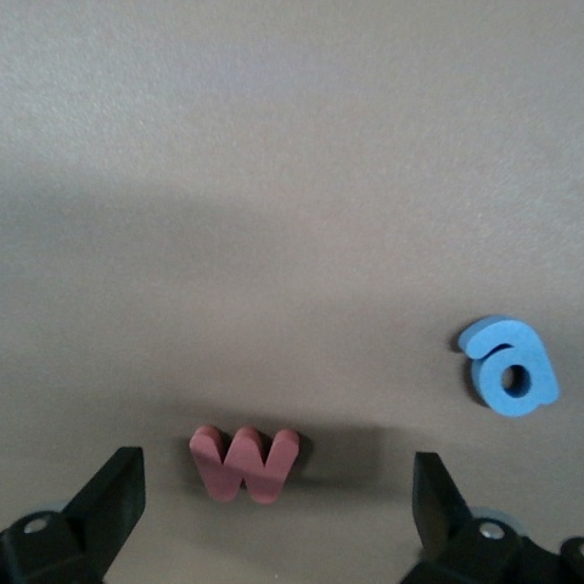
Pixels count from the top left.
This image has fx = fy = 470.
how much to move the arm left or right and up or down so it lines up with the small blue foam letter 7.2cm right and 4.8cm up.
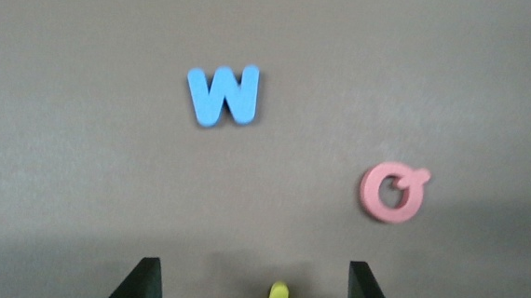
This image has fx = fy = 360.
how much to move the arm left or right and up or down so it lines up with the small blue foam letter 1.0cm left and 8.6cm up.
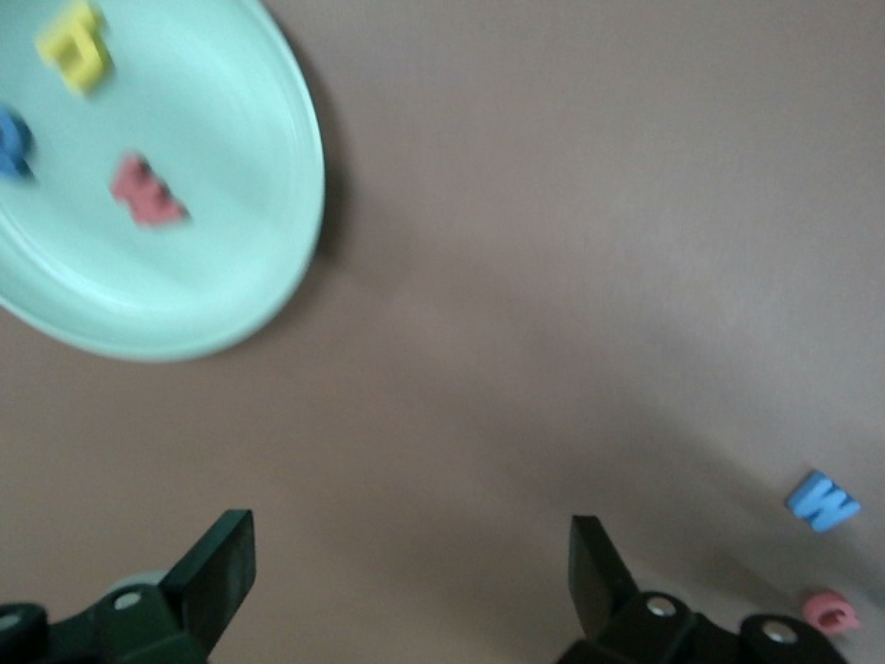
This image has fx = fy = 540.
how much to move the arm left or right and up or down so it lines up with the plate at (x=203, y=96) 10.7cm left and 17.0cm up.
